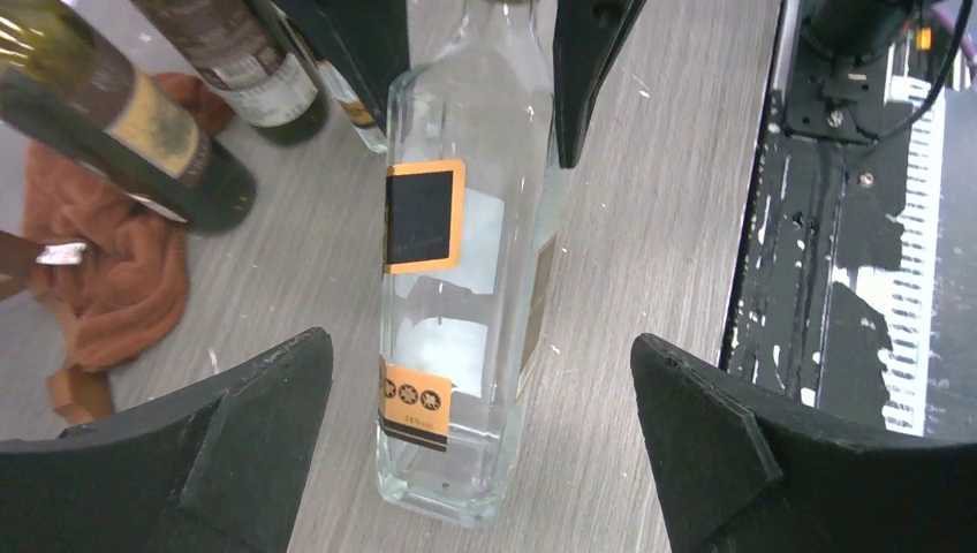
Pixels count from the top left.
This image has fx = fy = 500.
If the wine bottle at column 83, row 103 were moved to the opposite side of the gripper, would it then be to the left of the gripper from the camera's view?
Answer:
no
From the camera's perspective, if the gripper moves sideways to knock the dark bottle at column 225, row 33 aside, is the gripper side closest to the dark bottle at column 225, row 33 its left or right?
Answer:
left
Which word, left or right, makes 'the wine bottle at column 83, row 103 is not to the ___ of the gripper' false from the camera's view?
Answer:
left
Could the gripper sweep through the whole right half of the photo and hit the part of the brown cloth at column 123, row 290?
Answer:
no
If this photo were placed immediately to the left of another photo, would the brown cloth at column 123, row 290 be closer to the join than to this photo's outer edge?
Answer:
no
